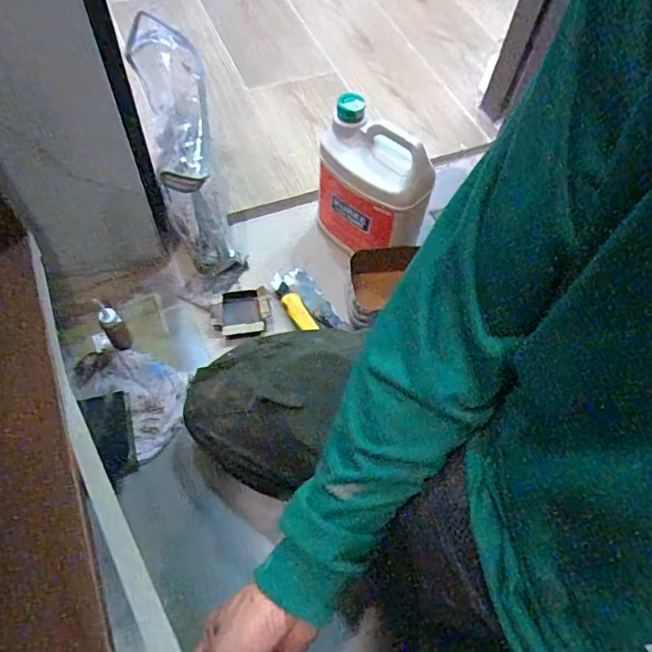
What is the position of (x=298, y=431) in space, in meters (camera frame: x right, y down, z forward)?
(-0.028, 0.106, 0.529)

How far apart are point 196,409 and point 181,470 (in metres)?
0.11

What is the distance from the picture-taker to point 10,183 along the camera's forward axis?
672 millimetres

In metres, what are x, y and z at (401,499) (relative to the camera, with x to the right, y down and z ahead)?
(0.056, 0.129, 0.391)

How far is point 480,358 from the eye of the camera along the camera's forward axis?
13.80 inches

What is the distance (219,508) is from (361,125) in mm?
551

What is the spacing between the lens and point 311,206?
906 millimetres

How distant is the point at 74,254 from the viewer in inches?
31.13

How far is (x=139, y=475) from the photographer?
68.9cm

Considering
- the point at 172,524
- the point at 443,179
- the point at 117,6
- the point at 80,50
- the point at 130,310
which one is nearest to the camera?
the point at 80,50

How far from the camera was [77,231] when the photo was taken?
771 millimetres

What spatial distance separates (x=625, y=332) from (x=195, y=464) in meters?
0.56

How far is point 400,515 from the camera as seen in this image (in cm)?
39.4

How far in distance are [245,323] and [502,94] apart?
0.66 meters

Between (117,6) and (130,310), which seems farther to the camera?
(117,6)

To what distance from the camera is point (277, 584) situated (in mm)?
392

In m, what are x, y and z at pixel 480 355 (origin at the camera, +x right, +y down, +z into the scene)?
(0.103, 0.019, 0.350)

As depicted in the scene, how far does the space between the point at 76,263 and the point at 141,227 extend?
10.9cm

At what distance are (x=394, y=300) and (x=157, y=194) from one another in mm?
547

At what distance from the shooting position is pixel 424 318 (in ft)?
1.20

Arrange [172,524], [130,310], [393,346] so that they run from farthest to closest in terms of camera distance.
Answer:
[130,310] > [172,524] > [393,346]

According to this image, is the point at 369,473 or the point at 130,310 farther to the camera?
the point at 130,310

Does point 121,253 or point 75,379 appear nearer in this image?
point 75,379
